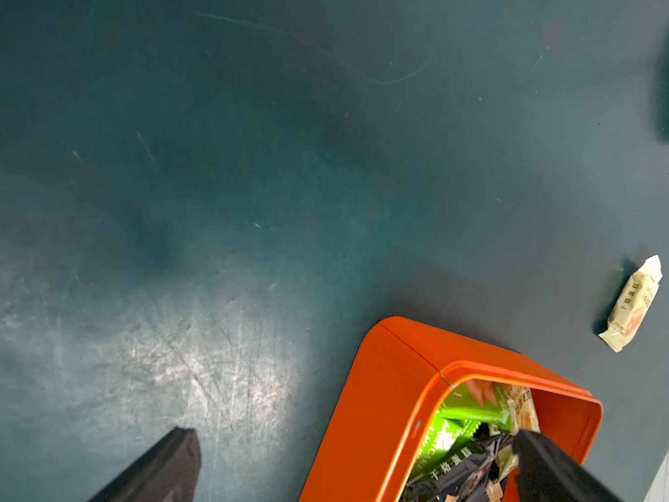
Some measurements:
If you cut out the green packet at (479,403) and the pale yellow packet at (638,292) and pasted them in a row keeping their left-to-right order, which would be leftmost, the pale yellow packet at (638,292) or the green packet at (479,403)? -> the green packet
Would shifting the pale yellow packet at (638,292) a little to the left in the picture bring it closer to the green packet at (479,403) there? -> yes
